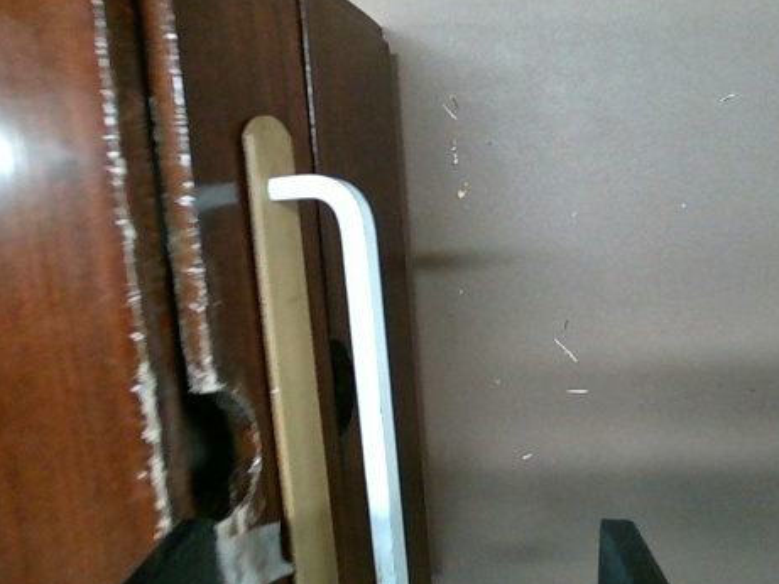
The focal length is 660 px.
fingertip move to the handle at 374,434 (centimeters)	left: 1.4 / up: 1.2 / forward: 4.7
